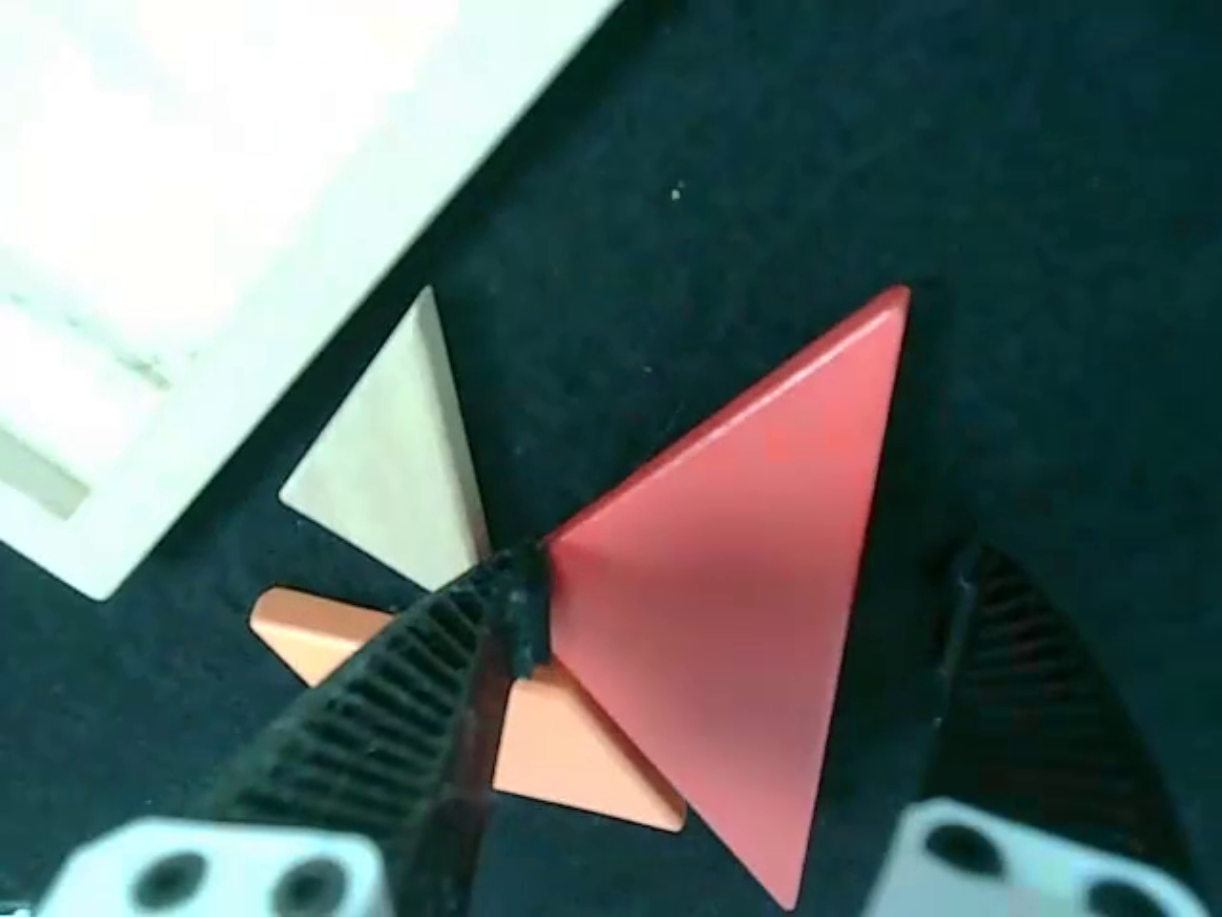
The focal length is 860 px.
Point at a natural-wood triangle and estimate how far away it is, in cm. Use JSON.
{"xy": [392, 461], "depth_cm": 11.5}
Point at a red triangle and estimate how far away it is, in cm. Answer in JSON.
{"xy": [764, 518], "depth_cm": 10.9}
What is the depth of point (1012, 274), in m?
0.096
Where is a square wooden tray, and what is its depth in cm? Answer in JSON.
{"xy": [270, 365], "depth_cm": 10.6}
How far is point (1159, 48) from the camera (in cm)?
8.4
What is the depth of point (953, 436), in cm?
10.7
